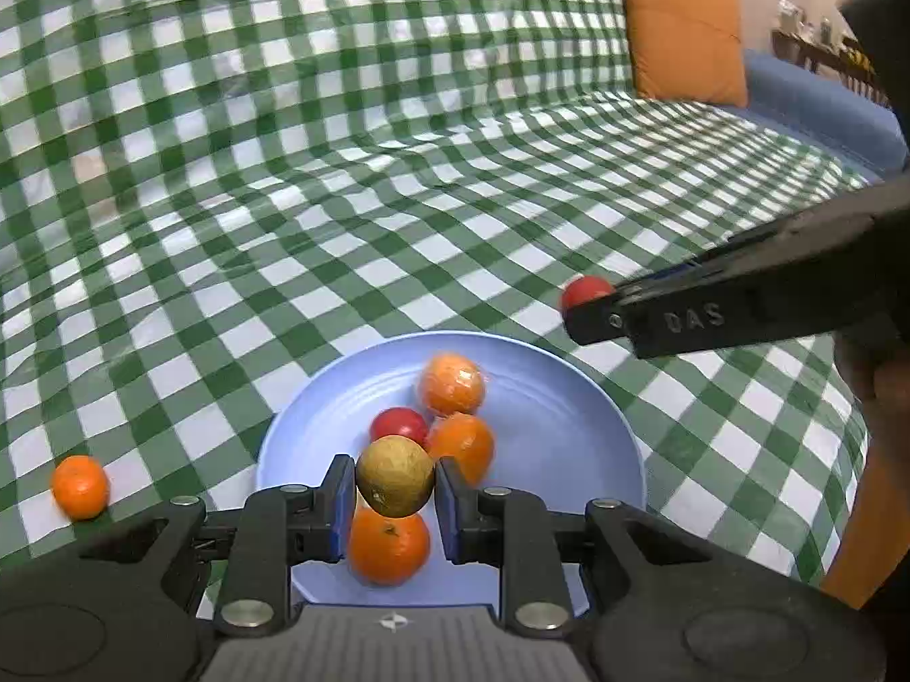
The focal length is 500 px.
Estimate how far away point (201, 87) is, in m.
0.47
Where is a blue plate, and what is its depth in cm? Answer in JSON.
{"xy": [566, 445], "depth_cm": 27.1}
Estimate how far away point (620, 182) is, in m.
0.56
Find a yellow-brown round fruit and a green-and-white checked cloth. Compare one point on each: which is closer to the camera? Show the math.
Yellow-brown round fruit: at (394, 469), depth: about 14.3 cm
Green-and-white checked cloth: at (188, 150), depth: about 49.2 cm
Comparison: 14.3 < 49.2
Closer to the camera: yellow-brown round fruit
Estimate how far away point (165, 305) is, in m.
0.38
